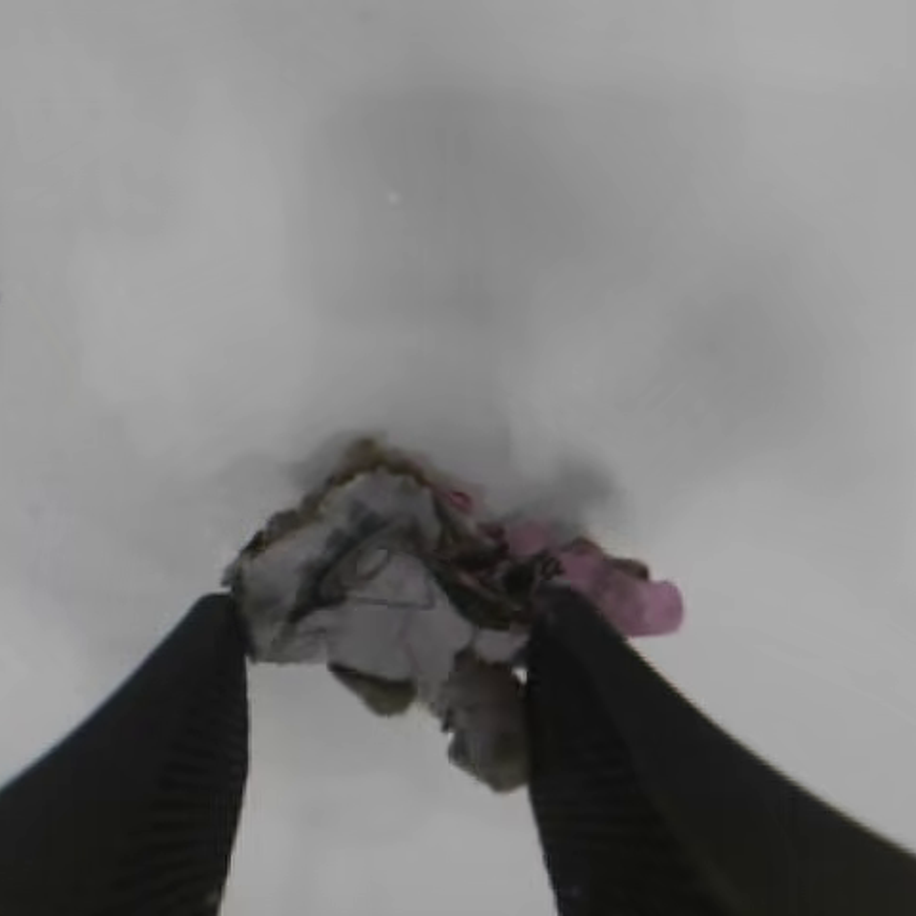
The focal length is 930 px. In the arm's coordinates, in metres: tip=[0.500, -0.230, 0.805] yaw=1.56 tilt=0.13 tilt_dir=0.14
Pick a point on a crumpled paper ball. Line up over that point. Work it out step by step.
Crumpled paper ball: at (388, 571)
Where the gripper would land: (382, 618)
Offset right in the image ≈ 0.001 m
Offset up in the image ≈ 0.011 m
Image right, in the arm's axes = (cos(yaw), sin(yaw)) = (cos(1.56), sin(1.56)) = (0.011, 1.000)
Image up, in the arm's axes = (-sin(yaw), cos(yaw)) = (-1.000, 0.011)
Move = offset right × image right + offset up × image up = 0.001 × (0.011, 1.000) + 0.011 × (-1.000, 0.011) = (-0.011, 0.001) m
Goal = tip + move = (0.500, -0.230) + (-0.011, 0.001) = (0.489, -0.229) m
Distance to move = √((-0.011)² + 0.001²) = 0.011 m
Lined up already (within 0.02 m)? 0.011 < 0.02, so yes
